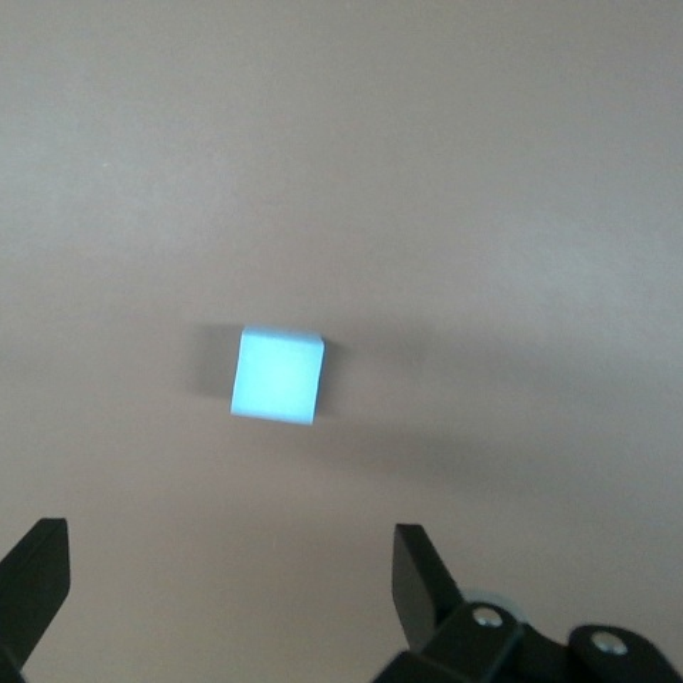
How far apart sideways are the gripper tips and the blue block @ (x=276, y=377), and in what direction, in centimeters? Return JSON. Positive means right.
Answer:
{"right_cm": 1.7}
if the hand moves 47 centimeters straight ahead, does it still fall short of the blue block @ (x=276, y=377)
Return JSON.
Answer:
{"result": false}
